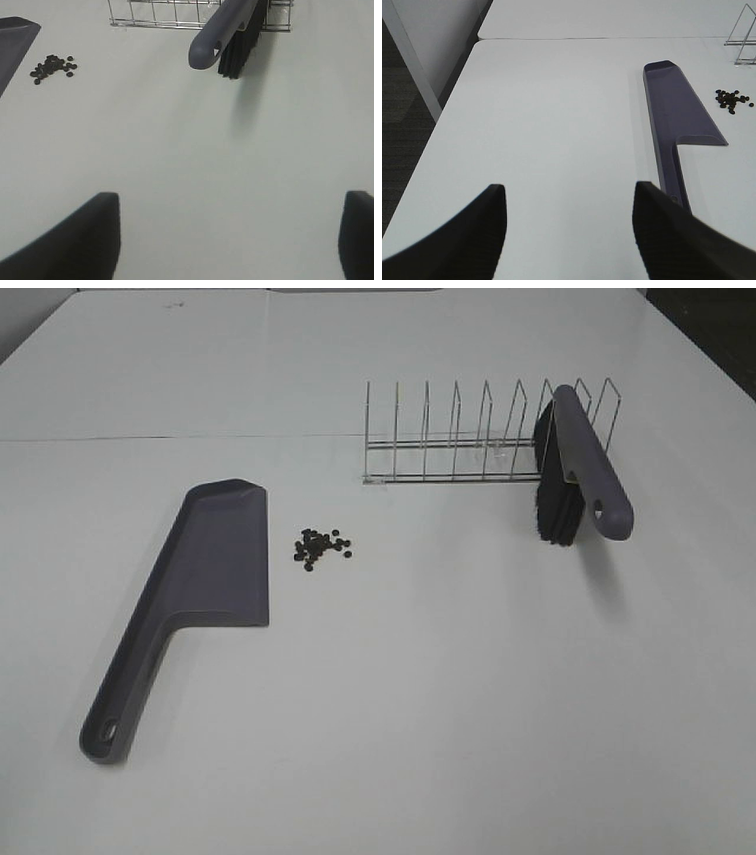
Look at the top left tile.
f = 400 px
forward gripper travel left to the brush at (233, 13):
37.5 cm
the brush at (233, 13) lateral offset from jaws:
right by 1.3 cm
